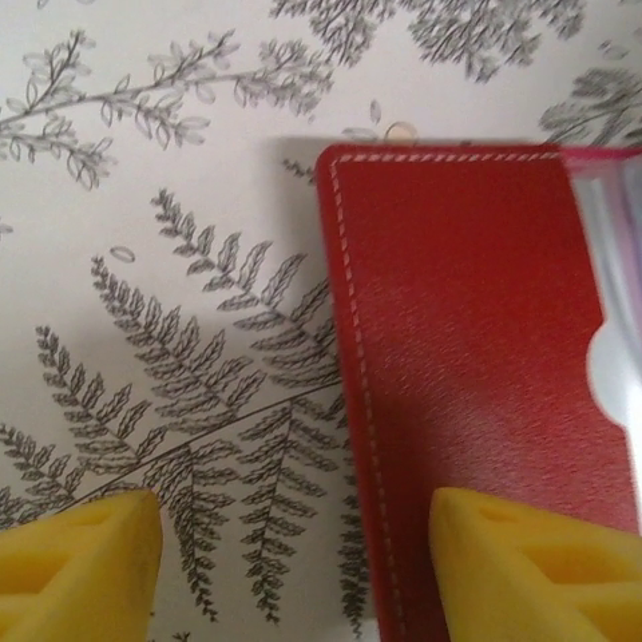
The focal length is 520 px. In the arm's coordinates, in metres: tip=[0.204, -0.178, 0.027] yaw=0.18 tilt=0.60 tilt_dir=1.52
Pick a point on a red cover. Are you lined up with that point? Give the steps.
Red cover: at (466, 300)
Spot straight below the gripper: (286, 495)
Error right in the image ≈ 0.033 m
Error up in the image ≈ 0.039 m
Image right, in the arm's axes = (cos(yaw), sin(yaw)) = (cos(0.18), sin(0.18)) = (0.984, 0.179)
Image up, in the arm's axes = (-sin(yaw), cos(yaw)) = (-0.179, 0.984)
Move = error right × image right + error up × image up = 0.033 × (0.984, 0.179) + 0.039 × (-0.179, 0.984) = (0.025, 0.044) m
Target = tip + move = (0.204, -0.178) + (0.025, 0.044) = (0.229, -0.134) m
Distance to move = √(0.025² + 0.044²) = 0.051 m
Lined up (within 0.02 m)? 0.051 ≥ 0.02, so no
